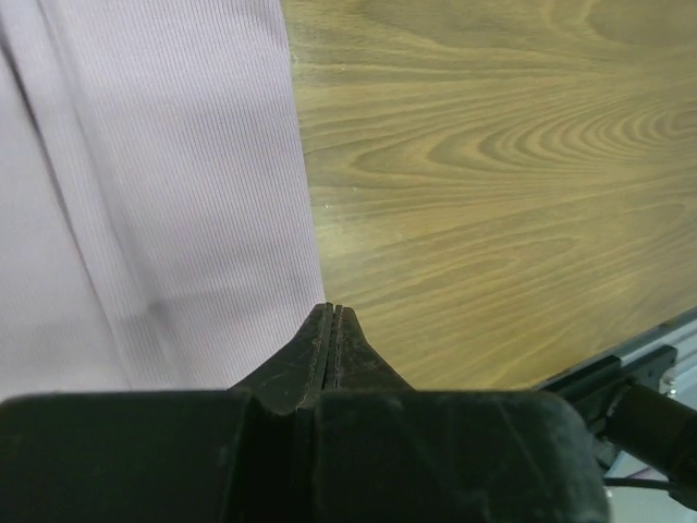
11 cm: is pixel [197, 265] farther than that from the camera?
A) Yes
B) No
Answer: A
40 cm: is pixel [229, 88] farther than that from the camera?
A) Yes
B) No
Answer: B
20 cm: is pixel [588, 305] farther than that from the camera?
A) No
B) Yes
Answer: B
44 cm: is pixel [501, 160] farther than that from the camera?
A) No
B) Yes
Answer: A
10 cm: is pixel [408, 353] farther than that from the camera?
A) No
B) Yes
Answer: B
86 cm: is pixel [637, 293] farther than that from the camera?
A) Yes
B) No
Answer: B
